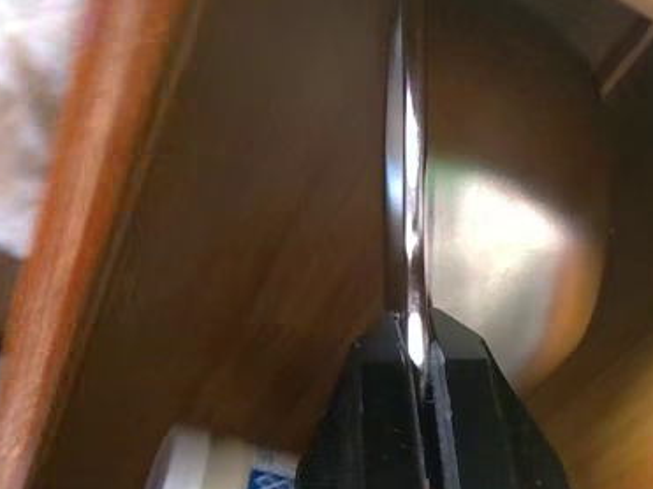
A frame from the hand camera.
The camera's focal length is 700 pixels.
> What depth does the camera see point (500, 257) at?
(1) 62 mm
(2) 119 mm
2
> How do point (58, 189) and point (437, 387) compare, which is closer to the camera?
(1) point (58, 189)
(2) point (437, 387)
2
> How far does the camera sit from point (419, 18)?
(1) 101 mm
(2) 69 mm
1
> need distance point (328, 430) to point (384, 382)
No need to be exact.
10 mm
